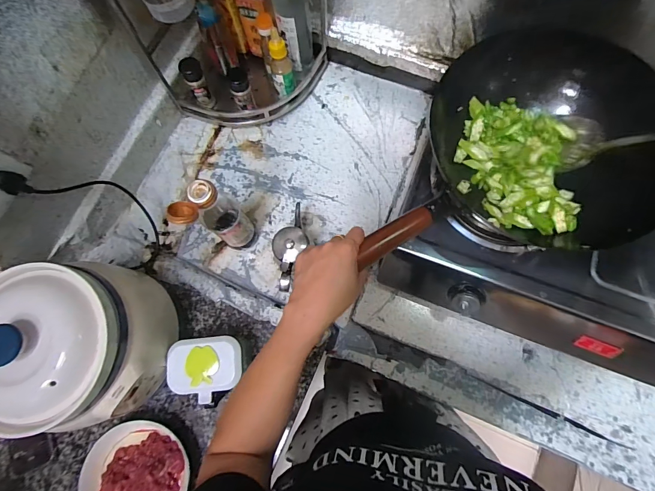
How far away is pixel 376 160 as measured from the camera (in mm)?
724

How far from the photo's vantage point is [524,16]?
549 millimetres

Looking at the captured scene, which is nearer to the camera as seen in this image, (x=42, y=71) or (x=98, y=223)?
(x=42, y=71)

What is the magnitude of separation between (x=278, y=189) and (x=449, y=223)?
1.128 feet

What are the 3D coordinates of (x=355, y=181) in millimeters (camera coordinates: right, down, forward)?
(59, -130, 714)

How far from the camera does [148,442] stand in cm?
57.4

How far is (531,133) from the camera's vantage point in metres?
0.52

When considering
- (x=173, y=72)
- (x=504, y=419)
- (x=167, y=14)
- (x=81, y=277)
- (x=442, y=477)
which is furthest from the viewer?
(x=173, y=72)

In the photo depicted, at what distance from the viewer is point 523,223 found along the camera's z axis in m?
0.48

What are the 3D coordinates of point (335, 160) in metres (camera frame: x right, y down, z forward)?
(0.019, -0.176, 0.726)

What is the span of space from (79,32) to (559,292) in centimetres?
79.9

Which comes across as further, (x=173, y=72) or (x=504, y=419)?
(x=173, y=72)

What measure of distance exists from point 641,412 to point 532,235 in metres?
0.38

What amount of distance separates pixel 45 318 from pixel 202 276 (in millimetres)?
251

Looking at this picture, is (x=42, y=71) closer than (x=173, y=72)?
Yes

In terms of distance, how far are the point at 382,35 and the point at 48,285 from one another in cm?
70.4

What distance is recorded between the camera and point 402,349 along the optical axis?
636 mm

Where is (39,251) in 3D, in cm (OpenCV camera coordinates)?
(-47.9, 1.0, 58.5)

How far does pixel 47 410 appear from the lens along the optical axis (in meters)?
0.43

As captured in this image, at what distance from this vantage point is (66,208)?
611mm

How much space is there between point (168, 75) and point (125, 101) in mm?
107

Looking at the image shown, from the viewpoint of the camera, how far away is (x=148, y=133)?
27.04 inches

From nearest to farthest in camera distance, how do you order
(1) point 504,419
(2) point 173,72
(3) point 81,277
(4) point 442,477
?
1. (4) point 442,477
2. (3) point 81,277
3. (1) point 504,419
4. (2) point 173,72
